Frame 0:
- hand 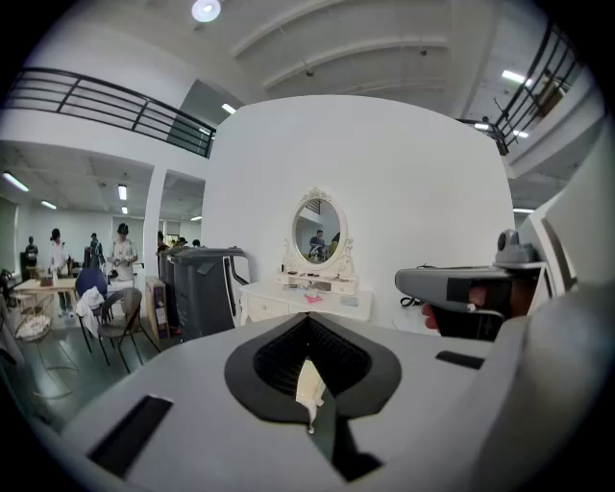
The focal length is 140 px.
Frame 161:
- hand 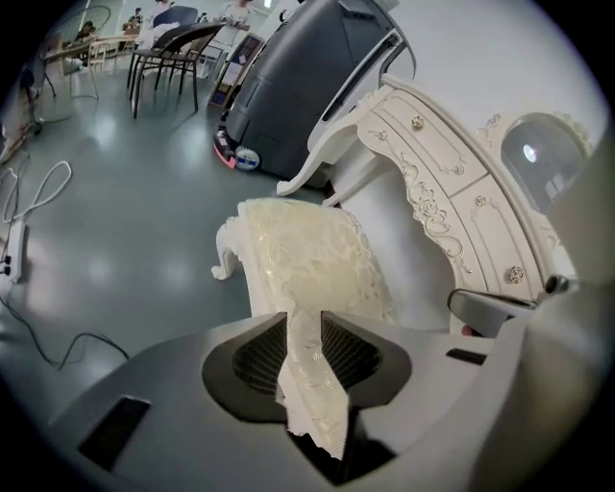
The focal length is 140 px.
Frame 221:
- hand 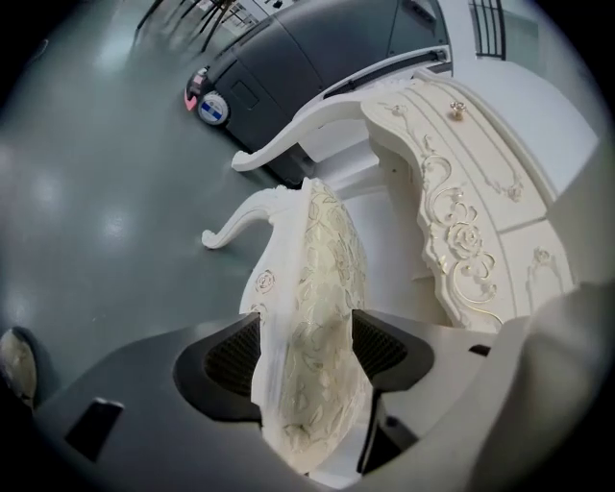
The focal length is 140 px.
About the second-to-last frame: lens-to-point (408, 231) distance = 0.7 m.
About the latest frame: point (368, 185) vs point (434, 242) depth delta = 0.5 m.
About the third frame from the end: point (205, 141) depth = 2.2 m.
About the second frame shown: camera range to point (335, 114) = 0.6 m.
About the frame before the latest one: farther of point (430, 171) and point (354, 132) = Point (354, 132).
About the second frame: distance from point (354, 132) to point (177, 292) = 0.8 m.
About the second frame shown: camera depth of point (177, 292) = 0.4 m.
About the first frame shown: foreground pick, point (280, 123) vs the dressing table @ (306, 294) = The dressing table @ (306, 294).
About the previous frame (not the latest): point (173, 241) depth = 0.4 m.
